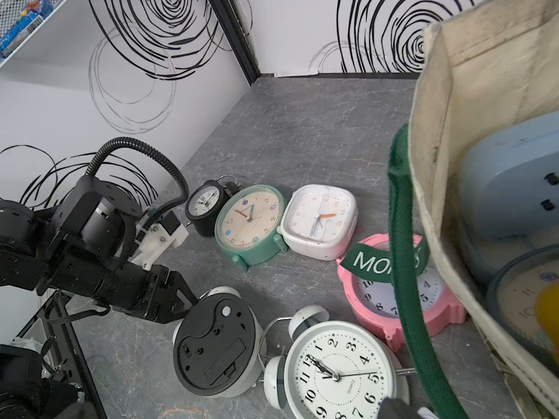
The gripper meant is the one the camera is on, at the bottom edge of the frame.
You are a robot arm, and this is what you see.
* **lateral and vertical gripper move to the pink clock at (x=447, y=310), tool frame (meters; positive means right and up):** 0.20, -0.09
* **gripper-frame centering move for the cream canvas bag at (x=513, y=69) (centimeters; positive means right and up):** 18, 10
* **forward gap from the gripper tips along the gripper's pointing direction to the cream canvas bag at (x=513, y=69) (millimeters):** 167
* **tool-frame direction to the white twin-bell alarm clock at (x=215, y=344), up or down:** down
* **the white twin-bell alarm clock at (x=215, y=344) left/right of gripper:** left
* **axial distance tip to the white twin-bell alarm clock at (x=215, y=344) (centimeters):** 21
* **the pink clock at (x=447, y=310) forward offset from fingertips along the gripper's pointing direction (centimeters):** 17
